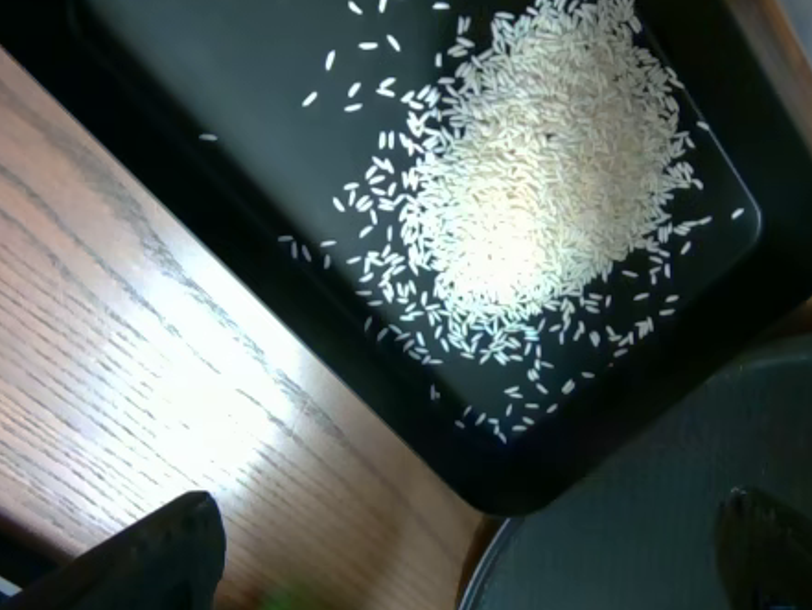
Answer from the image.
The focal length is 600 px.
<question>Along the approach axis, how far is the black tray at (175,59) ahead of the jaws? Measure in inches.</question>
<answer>Still 6 in.</answer>
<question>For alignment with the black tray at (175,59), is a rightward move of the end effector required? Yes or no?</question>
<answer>no</answer>
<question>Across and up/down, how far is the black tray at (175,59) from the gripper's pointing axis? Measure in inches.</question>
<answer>It's 4 in left and 2 in up.</answer>
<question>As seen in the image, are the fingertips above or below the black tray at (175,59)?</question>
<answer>In the image, the fingertips are below the black tray at (175,59).</answer>
